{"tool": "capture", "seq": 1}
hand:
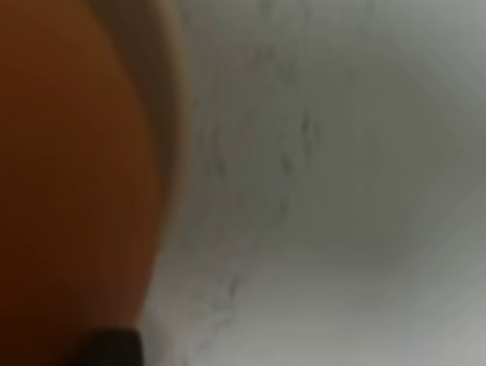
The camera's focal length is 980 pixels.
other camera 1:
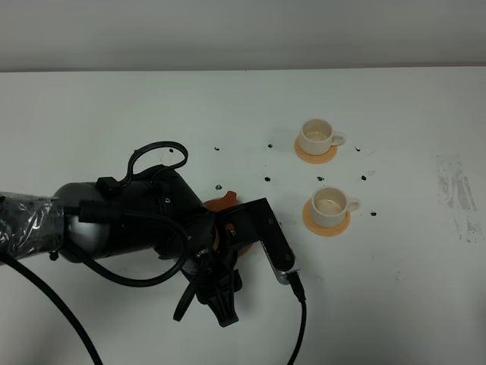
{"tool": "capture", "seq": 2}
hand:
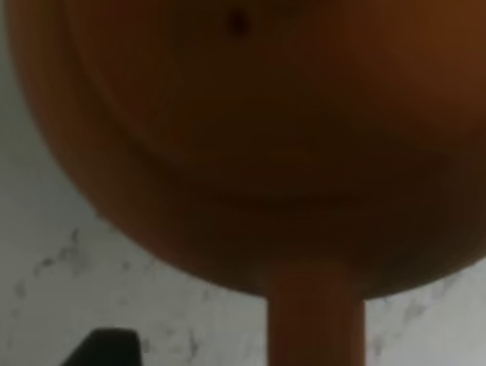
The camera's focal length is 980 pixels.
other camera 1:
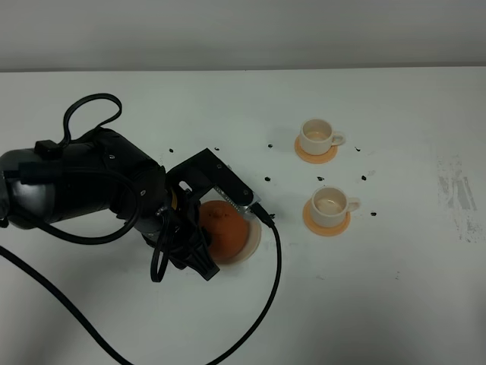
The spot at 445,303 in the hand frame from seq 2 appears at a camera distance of 189mm.
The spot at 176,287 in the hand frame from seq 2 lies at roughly 193mm from the camera.
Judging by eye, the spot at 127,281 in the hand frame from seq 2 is 194mm from the camera.
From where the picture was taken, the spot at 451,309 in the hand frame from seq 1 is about 164mm away.
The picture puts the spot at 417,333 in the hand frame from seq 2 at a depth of 191mm.
